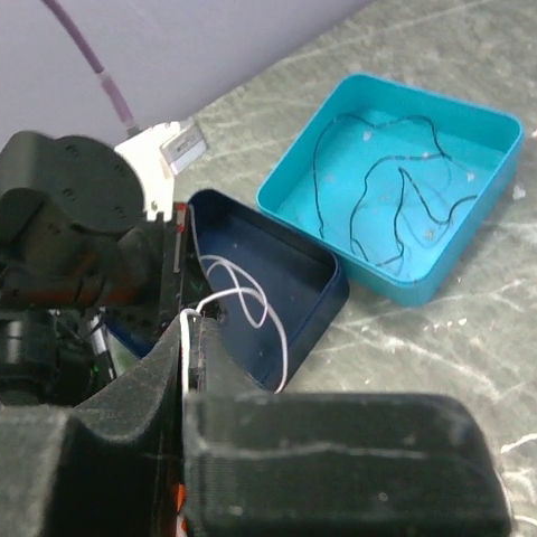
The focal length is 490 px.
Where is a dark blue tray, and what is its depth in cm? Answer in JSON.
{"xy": [294, 267], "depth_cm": 49.9}
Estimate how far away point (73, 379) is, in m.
0.483
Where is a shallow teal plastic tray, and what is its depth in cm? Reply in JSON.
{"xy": [415, 150], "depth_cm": 50.1}
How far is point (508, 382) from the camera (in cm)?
38.8
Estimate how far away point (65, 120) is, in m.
0.604
